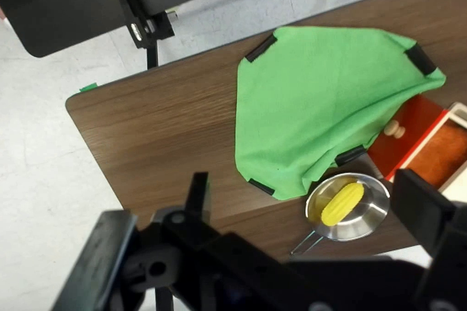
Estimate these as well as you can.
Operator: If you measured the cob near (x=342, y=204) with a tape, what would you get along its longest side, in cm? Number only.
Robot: 9.6
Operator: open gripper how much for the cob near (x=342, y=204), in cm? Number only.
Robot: 3.6
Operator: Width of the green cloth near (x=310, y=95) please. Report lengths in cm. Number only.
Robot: 29.5
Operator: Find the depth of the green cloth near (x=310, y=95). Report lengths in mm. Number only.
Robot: 507
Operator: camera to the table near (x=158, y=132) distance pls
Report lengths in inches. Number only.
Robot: 20.8
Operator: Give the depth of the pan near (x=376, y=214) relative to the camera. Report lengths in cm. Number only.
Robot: 58.6
